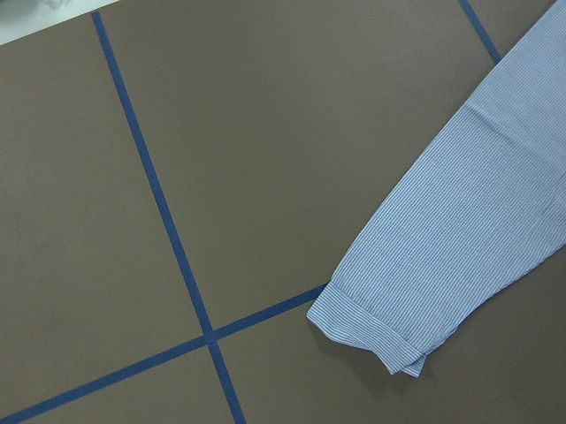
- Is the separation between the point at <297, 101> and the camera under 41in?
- yes
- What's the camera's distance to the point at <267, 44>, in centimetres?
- 46.7cm
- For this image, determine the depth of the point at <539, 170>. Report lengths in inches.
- 16.9in
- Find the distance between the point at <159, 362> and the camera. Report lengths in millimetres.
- 398mm
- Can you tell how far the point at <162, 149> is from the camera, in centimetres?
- 44.4cm
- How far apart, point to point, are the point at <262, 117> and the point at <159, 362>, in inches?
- 10.7in
